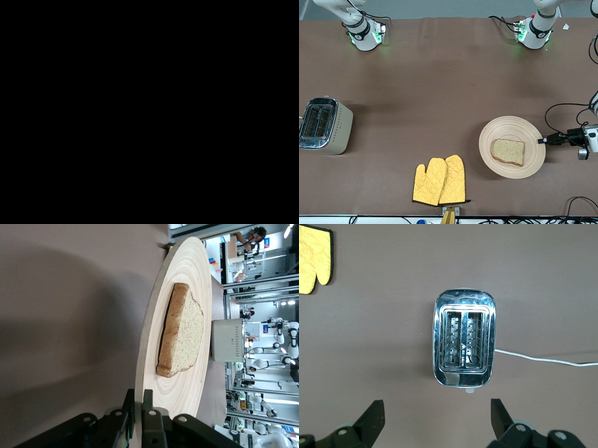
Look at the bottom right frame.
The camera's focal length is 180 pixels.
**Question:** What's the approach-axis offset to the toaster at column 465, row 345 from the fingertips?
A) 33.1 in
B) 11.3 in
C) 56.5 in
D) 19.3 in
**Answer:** B

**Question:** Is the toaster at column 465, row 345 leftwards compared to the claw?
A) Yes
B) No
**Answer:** B

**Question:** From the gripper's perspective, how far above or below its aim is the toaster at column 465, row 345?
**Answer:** Up 0.2 in

